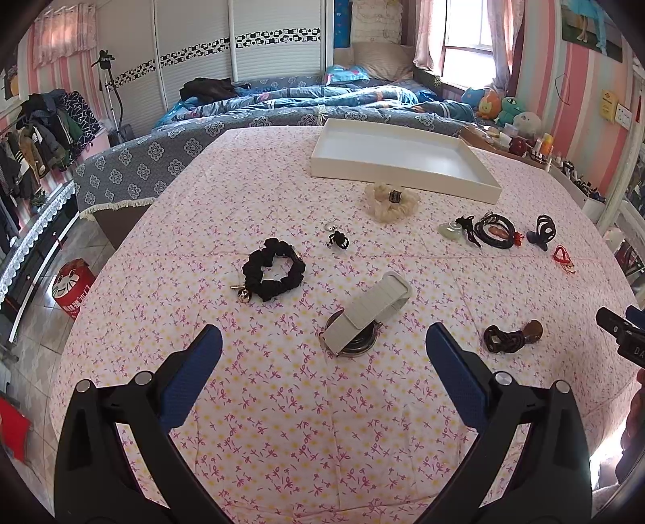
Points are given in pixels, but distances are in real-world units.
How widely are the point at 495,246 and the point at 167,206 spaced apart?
0.490 m

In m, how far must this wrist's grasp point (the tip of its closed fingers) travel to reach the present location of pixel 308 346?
0.077

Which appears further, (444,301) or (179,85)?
(179,85)

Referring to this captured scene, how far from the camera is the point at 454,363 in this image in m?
0.080

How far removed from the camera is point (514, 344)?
0.174 meters

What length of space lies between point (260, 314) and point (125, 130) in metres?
3.414

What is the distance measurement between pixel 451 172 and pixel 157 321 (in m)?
0.521

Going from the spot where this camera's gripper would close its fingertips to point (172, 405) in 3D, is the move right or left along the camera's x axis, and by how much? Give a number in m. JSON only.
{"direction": "left", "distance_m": 0.049}

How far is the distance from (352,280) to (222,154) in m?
0.395

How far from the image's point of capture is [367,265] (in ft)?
0.848

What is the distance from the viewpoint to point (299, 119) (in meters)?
0.790

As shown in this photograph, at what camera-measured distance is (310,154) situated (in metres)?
0.446

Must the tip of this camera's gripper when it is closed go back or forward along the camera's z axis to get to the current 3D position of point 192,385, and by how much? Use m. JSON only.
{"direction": "back", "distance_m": 0.055}

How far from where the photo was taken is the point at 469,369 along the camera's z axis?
70mm

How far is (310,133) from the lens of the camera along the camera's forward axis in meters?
0.535

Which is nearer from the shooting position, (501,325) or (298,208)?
(501,325)

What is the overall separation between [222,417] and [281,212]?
248mm

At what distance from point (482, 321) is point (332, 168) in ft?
0.965

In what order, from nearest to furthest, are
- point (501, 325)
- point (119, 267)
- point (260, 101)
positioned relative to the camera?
point (501, 325), point (119, 267), point (260, 101)

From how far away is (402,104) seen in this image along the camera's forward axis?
1292 mm

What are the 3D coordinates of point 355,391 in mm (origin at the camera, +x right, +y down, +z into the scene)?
(25, 103, 170)

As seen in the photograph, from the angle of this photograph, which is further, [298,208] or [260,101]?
[260,101]

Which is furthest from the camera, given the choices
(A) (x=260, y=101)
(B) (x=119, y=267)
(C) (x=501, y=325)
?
(A) (x=260, y=101)

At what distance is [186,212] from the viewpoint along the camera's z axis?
1.055 feet

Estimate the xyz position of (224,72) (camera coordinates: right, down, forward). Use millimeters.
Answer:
(-1075, -2023, 2025)

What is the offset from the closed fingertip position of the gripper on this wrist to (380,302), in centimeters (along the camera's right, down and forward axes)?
(4.4, 0.0, 5.2)

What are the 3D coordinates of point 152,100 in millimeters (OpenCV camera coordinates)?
(-2066, -1905, 2038)
